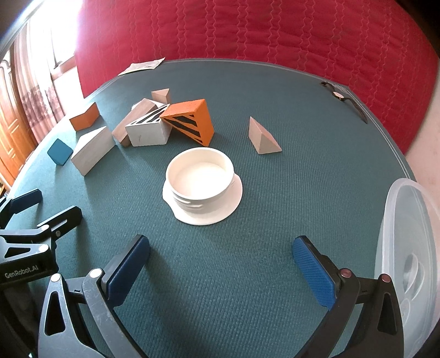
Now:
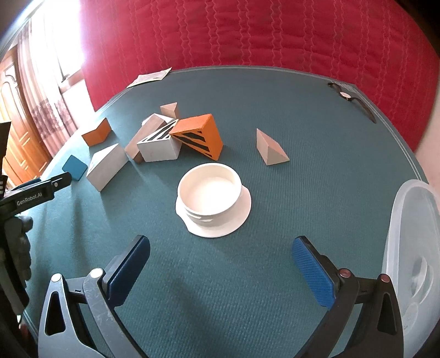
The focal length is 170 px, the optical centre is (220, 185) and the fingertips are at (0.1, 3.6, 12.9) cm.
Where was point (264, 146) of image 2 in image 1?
[256, 134]
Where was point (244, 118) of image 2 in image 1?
[237, 108]
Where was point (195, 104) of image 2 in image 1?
[188, 91]
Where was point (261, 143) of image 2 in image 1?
[254, 131]
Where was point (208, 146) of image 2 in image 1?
[200, 131]
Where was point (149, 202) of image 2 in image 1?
[135, 186]
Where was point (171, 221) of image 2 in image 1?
[157, 207]
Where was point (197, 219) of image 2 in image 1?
[186, 205]
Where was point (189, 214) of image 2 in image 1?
[177, 198]
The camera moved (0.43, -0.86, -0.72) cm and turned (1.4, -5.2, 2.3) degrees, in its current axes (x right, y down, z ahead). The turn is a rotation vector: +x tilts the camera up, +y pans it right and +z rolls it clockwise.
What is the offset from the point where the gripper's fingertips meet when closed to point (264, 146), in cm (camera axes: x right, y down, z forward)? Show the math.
In image 1: (256, 134)
Lens distortion: too large to triangulate
Estimated depth ≈ 16.1 cm
Right of the camera ≈ 4.3 cm
Down from the camera ≈ -3.9 cm
From the fingertips = (right, down, depth) - fingertips = (4.3, -3.9, 16.1) - (0.1, 3.6, 12.9) = (4.2, -7.5, 3.2) cm
Between the fingers? no
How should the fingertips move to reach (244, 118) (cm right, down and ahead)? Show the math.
In image 1: (237, 108)
Lens distortion: small
Corrected for the turn = (237, 108) rotated by (-1.4, 5.2, -2.3) degrees = (249, 111)
Shift in y = 111 - 118 = -7 px, too small to triangulate
Estimated depth ≈ 22.7 cm
Right of the camera ≈ 3.5 cm
Down from the camera ≈ -9.6 cm
From the fingertips = (right, down, depth) - fingertips = (3.5, -9.6, 22.7) - (0.1, 3.6, 12.9) = (3.4, -13.2, 9.8) cm
Between the fingers? no
